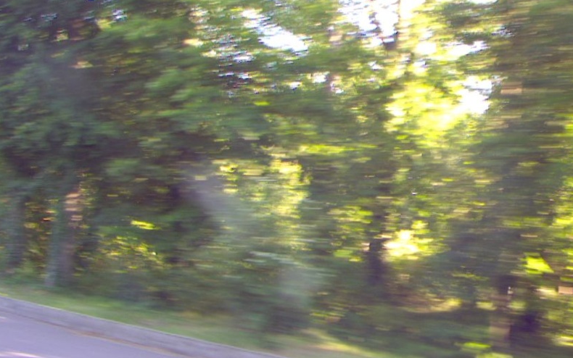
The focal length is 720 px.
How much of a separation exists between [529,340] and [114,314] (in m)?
9.41

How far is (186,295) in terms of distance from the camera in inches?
575

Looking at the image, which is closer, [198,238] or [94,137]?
[198,238]

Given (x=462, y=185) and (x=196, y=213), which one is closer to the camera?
(x=196, y=213)

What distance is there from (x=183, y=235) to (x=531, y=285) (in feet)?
30.1

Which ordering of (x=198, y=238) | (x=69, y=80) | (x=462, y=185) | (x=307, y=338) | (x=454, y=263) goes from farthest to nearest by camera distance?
1. (x=462, y=185)
2. (x=69, y=80)
3. (x=198, y=238)
4. (x=454, y=263)
5. (x=307, y=338)

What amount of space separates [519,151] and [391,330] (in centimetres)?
767

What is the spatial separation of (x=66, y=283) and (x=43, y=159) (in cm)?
302

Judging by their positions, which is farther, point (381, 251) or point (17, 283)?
point (381, 251)

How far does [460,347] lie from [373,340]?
6.44ft

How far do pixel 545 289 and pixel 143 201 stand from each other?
419 inches

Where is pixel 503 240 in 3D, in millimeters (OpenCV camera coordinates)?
(3649, 963, 11735)

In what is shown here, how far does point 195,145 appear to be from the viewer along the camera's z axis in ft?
56.0

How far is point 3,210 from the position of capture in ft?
76.2

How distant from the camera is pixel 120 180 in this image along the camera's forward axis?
1766 cm

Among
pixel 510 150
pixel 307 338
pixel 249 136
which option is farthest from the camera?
pixel 249 136

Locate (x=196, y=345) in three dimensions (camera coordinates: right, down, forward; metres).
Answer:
(-1.53, 2.73, 12.24)

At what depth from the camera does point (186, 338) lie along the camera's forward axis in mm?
12423

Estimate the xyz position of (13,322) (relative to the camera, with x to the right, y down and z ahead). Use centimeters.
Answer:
(-531, 275, 1460)

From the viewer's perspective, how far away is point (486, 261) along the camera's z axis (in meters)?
13.3

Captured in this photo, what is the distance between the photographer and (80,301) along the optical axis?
56.9 ft

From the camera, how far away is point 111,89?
18168mm

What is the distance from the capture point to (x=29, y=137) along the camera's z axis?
55.5 ft
